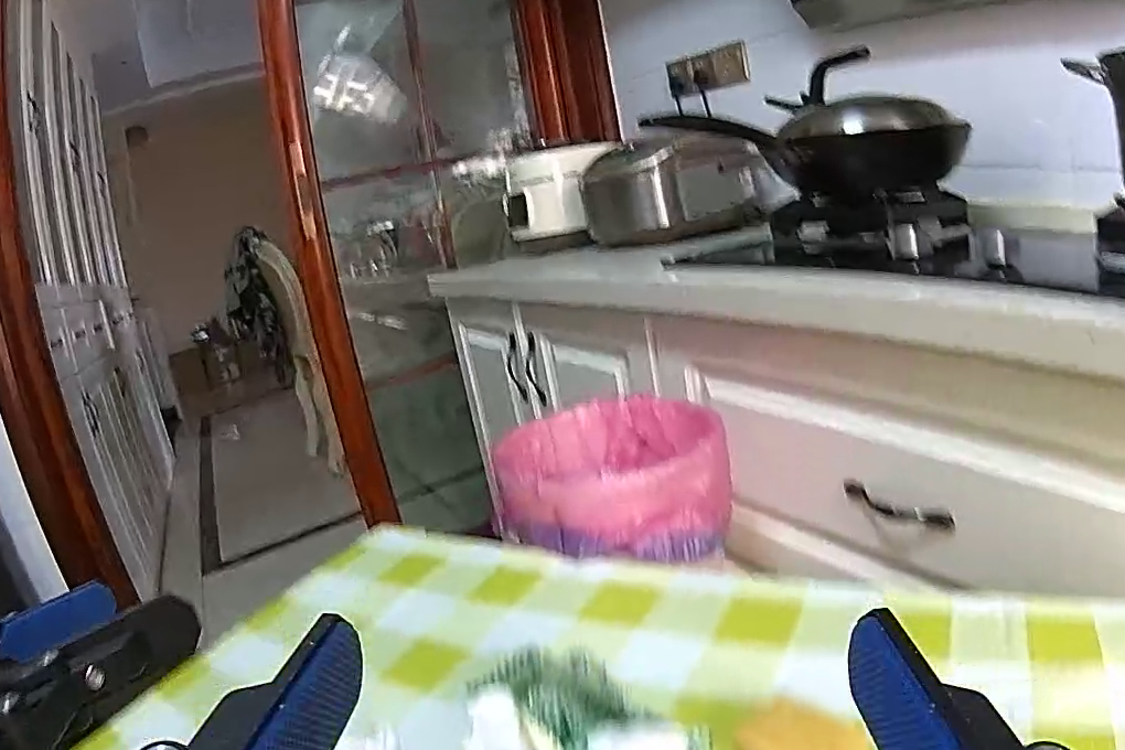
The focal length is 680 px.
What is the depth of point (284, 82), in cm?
125.0
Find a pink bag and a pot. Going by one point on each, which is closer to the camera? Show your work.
Pink bag: at (560, 492), depth ≈ 59.6 cm
Pot: at (849, 148), depth ≈ 71.6 cm
Depths: 59.6 < 71.6
Closer to the camera: pink bag
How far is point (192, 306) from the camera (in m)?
4.719
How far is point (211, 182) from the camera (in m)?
4.532
